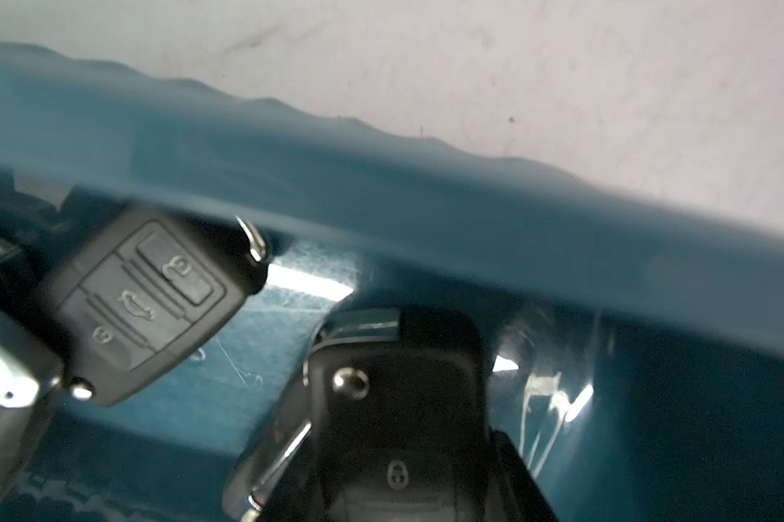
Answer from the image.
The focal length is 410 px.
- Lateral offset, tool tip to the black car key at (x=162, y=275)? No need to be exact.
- 5 centimetres left
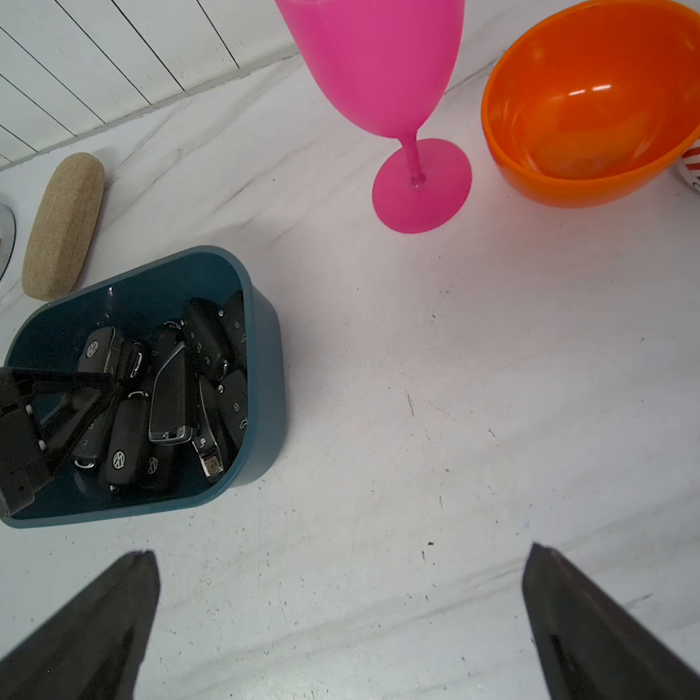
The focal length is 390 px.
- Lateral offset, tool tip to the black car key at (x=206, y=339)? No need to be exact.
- 11 centimetres left
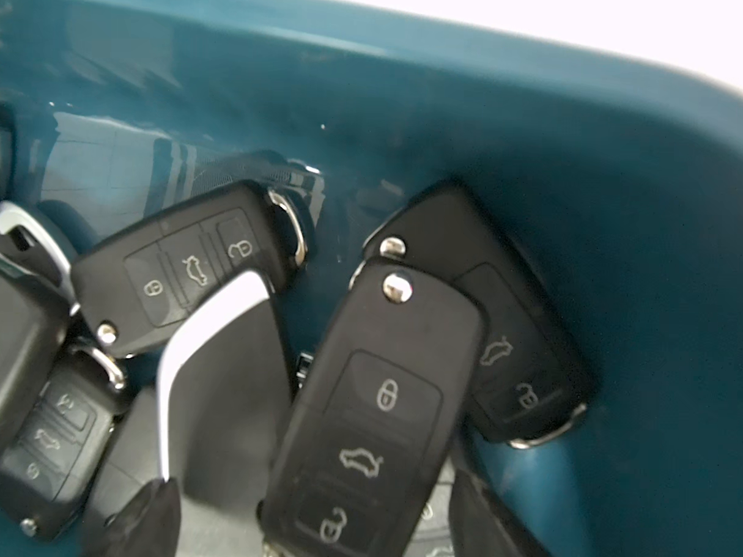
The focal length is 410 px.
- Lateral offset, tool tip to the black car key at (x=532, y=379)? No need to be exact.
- 5 centimetres right
